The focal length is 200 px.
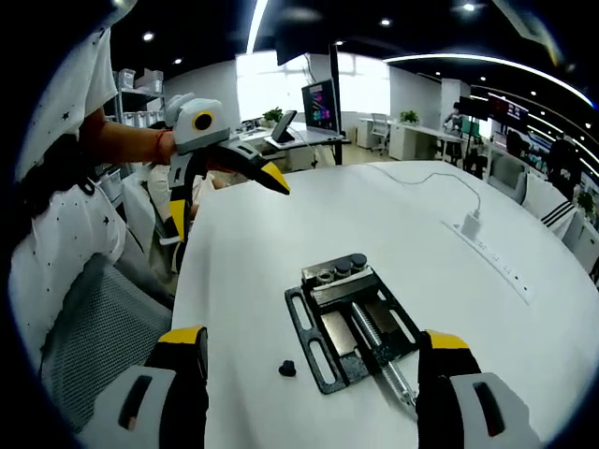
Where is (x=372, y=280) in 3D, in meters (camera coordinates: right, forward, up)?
(0.077, 0.227, -0.052)

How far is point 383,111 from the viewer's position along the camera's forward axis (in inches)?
152.78

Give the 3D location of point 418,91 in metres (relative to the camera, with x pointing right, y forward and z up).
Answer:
(2.979, 3.619, 3.923)

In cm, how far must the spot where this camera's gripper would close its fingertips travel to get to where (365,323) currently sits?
8.8

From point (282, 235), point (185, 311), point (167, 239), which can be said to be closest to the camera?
point (185, 311)

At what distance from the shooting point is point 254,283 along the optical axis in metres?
0.287

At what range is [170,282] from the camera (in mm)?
856

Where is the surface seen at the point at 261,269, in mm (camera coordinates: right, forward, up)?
(-75, 312, -53)

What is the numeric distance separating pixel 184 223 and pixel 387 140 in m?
4.163

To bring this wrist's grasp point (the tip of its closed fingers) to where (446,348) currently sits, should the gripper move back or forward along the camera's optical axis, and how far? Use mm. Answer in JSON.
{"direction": "back", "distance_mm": 58}

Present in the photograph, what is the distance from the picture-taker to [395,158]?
3.282 metres

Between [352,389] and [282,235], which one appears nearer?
[352,389]

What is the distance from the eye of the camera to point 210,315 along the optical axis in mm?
240

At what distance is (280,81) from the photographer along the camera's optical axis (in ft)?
10.398

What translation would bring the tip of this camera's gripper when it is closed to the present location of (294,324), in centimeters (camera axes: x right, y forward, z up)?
(-2.1, 10.2, -4.6)

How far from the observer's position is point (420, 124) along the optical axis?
13.731 feet

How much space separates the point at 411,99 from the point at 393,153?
2.368m

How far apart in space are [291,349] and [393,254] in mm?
228

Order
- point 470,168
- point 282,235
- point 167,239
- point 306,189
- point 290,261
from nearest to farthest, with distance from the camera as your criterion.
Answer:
point 290,261
point 282,235
point 306,189
point 167,239
point 470,168

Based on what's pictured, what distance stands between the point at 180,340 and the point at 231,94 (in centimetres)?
444.3

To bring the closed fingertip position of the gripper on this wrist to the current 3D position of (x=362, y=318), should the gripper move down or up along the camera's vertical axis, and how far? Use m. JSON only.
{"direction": "down", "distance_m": 0.025}

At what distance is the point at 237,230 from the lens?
0.408 m

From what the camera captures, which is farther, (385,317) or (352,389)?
(385,317)

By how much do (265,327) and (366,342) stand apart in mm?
124

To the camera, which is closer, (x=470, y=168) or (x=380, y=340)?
(x=380, y=340)

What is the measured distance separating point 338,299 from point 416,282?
146 millimetres

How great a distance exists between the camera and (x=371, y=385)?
159 mm
